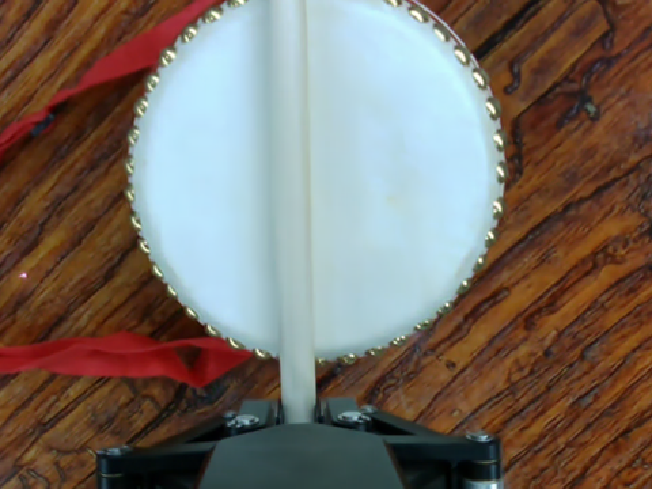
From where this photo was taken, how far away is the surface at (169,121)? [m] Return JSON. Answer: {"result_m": 0.254}
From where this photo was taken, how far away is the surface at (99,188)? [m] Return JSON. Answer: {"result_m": 0.372}
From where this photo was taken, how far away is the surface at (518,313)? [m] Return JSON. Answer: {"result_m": 0.390}
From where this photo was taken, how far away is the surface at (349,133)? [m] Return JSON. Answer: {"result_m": 0.251}
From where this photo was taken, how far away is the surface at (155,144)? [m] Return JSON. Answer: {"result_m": 0.256}
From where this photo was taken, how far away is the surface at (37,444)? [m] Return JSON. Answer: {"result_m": 0.406}
